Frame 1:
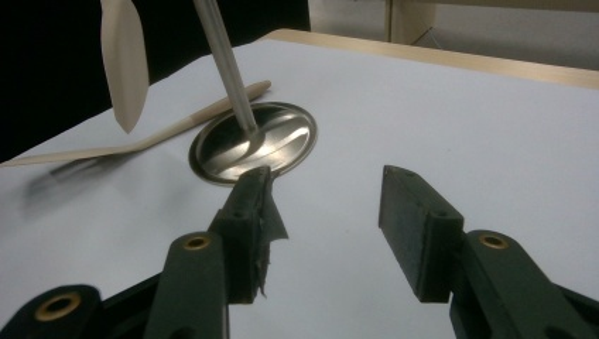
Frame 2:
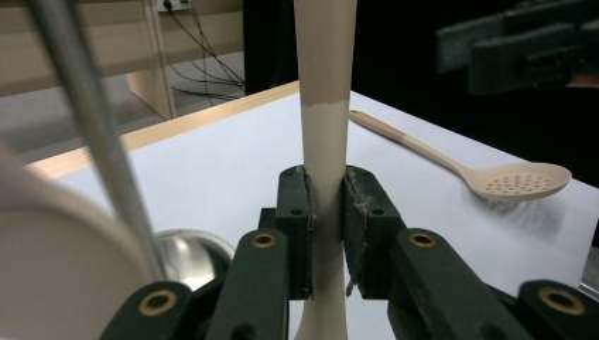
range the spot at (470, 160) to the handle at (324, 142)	18.3 in
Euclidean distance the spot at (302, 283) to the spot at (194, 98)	78.4 in
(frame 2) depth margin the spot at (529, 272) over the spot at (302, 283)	8.8 in
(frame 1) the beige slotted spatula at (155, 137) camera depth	14.5 in
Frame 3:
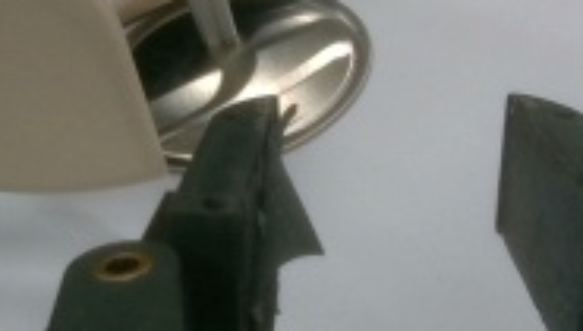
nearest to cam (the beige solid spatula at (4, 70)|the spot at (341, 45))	the beige solid spatula at (4, 70)
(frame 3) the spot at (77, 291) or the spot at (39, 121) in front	the spot at (77, 291)
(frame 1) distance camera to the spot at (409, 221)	3.3 in
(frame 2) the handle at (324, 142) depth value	3.1 in
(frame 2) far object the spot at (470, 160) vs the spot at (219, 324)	the spot at (470, 160)
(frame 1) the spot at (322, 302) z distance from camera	8.1 in
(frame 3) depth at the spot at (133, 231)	11.2 in
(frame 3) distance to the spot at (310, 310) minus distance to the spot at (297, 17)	-4.3 in
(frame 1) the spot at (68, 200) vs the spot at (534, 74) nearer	the spot at (68, 200)
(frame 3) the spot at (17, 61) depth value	9.5 in
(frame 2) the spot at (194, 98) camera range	74.9 in
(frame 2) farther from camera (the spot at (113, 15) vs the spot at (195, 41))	the spot at (195, 41)
